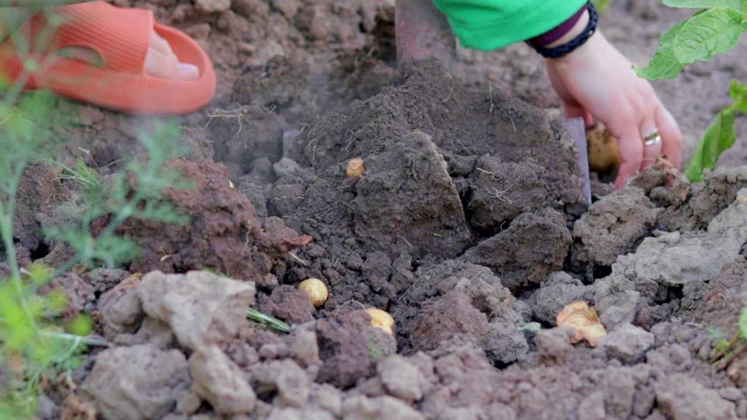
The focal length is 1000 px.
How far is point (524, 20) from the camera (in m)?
0.75
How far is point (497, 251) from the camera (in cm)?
68.0
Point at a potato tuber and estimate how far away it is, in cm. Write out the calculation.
Location: (602, 149)
Edge pixels: (594, 122), (607, 170)
Apparent size = √((607 - 594)² + (170 - 122)²) = 50 px
True size ≈ 4.2 cm
Depth = focal length · true size / apparent size = 1000 · 4.2 / 50 = 84.0 cm
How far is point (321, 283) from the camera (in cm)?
64.7
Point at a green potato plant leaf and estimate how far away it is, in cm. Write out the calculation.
Location: (712, 144)
Edge pixels: (690, 181), (733, 107)
Apparent size = √((733 - 690)² + (181 - 107)²) = 86 px
True size ≈ 7.1 cm
Depth = focal length · true size / apparent size = 1000 · 7.1 / 86 = 82.6 cm
